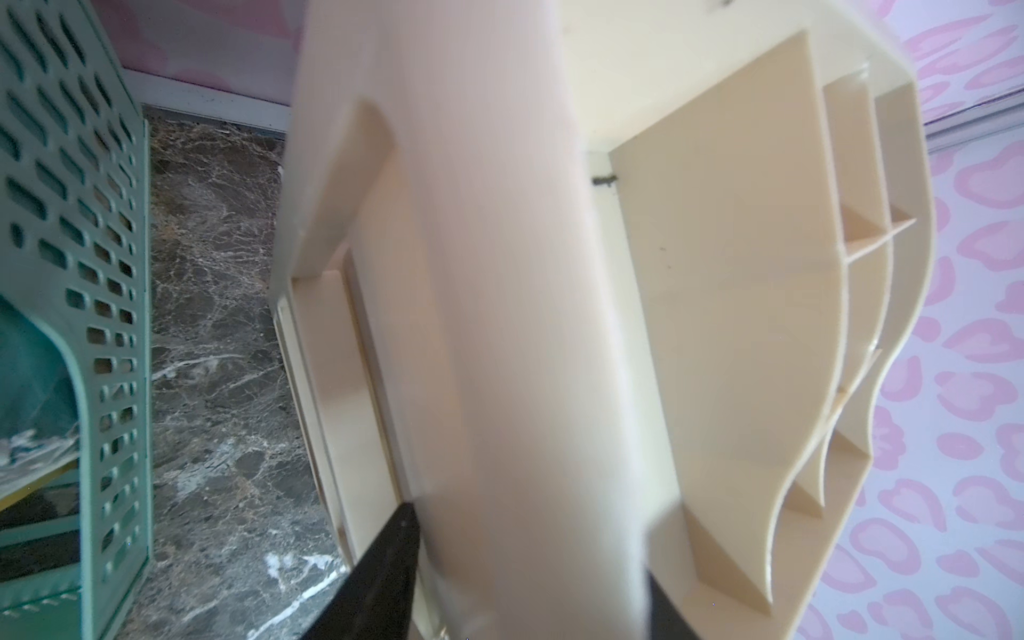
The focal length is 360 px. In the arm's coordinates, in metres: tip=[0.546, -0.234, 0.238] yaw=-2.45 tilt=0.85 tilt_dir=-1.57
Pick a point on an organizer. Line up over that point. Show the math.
Organizer: pixel (94, 332)
Spot straight below the gripper: (330, 428)
Error right in the image ≈ -0.112 m
Error up in the image ≈ 0.055 m
Image right, in the arm's axes = (cos(yaw), sin(yaw)) = (cos(-2.45), sin(-2.45)) = (-0.770, -0.638)
Image up, in the arm's axes = (-sin(yaw), cos(yaw)) = (0.638, -0.770)
Move = error right × image right + error up × image up = -0.112 × (-0.770, -0.638) + 0.055 × (0.638, -0.770) = (0.121, 0.029) m
New position = tip + move = (0.546, -0.234) + (0.121, 0.029) = (0.667, -0.205) m
Distance to move = √(0.121² + 0.029²) = 0.124 m
Lined up before the move (within 0.02 m)? 0.124 ≥ 0.02, so no
